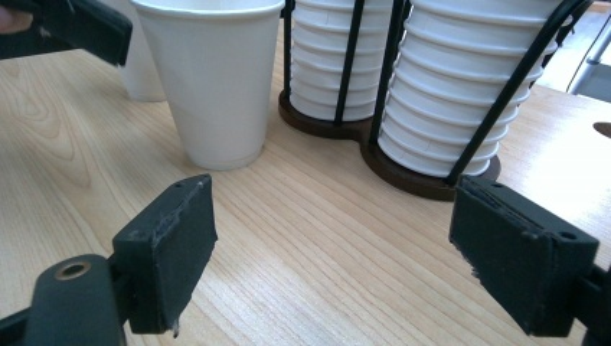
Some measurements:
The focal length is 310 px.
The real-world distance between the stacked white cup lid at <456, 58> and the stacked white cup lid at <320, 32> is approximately 10.1 centimetres.
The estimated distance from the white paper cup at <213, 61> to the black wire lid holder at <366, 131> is 14.1 centimetres.
